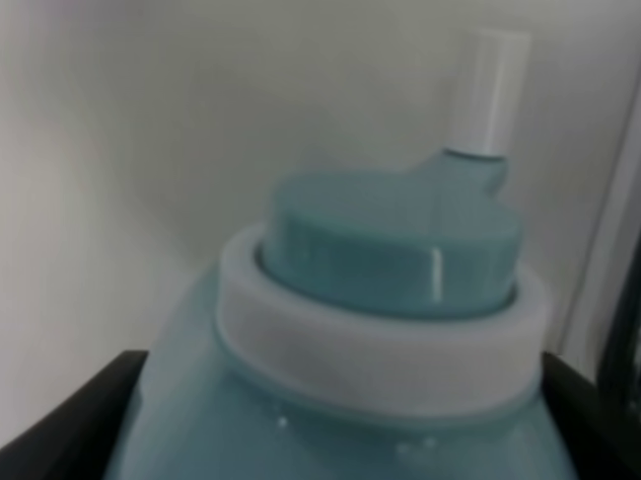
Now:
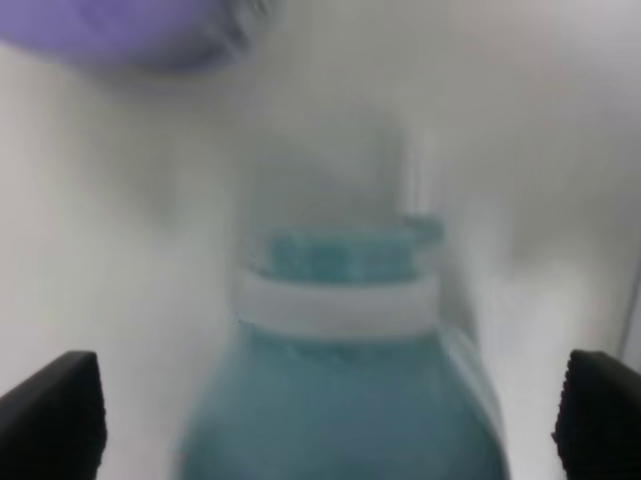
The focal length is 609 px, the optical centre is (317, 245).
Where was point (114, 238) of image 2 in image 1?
[26, 168]
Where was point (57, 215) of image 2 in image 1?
out of view
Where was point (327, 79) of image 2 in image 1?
out of view
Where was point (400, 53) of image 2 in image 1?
out of view
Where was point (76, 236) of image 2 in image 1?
out of view
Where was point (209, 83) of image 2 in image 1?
out of view
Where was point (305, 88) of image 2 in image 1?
out of view
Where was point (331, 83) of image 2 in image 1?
out of view
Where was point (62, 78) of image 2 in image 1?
out of view
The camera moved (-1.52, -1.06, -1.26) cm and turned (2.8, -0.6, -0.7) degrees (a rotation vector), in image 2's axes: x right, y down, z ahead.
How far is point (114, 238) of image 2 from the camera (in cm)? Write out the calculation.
In image 1: (26, 168)
Lens distortion: small
Corrected for the turn = (26, 168) rotated by (-2.8, 0.6, 0.7) degrees = (36, 195)
Disparity in x = 36 − 114 = -78 px
Pixels from centre = 36 − 317 = -281 px
Depth = (focal length × move right − pixels from centre × move ahead) ÷ disparity = (609 × (-1.52) − (-281) × (-1.26)) ÷ (-78) = (-925.68 − 354.06) ÷ (-78) = -1279.74 ÷ (-78) = 16.4 cm
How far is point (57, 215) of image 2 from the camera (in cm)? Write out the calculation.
In image 1: out of view, so can't triangulate
Estimated depth ≈ 17.1 cm
